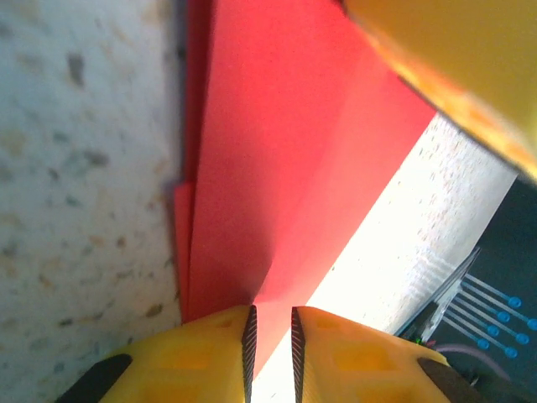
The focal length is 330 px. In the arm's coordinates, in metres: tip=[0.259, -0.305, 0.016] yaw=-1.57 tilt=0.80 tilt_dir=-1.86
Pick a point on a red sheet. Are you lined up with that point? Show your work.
Red sheet: at (310, 126)
Where the gripper would land if it went straight down: (257, 306)
Error right in the image ≈ 0.018 m
Error up in the image ≈ 0.052 m
Image right, in the arm's axes = (cos(yaw), sin(yaw)) = (cos(-1.57), sin(-1.57)) = (0.001, -1.000)
Image up, in the arm's axes = (-sin(yaw), cos(yaw)) = (1.000, 0.001)
Move = error right · image right + error up · image up = 0.018 · (0.001, -1.000) + 0.052 · (1.000, 0.001) = (0.052, -0.018) m
New position = tip + move = (0.259, -0.305) + (0.052, -0.018) = (0.311, -0.323) m
Distance to move = √(0.052² + (-0.018)²) = 0.055 m
Lined up (within 0.02 m)? 0.055 ≥ 0.02, so no
